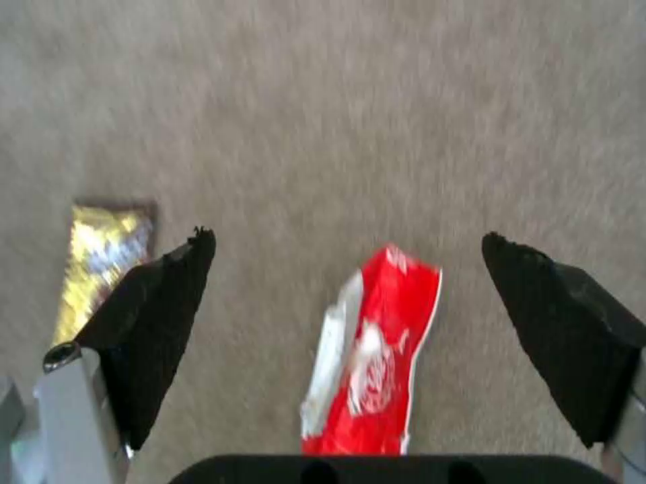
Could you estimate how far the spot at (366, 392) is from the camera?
236mm
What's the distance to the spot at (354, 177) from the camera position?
322mm
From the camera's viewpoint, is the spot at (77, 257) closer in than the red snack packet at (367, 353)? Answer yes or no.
no
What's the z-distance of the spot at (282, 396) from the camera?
275mm
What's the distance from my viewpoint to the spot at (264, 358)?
284mm
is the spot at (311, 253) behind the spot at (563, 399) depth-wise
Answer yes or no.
yes
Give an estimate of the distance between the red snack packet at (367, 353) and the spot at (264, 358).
95mm
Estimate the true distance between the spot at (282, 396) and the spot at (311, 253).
97mm
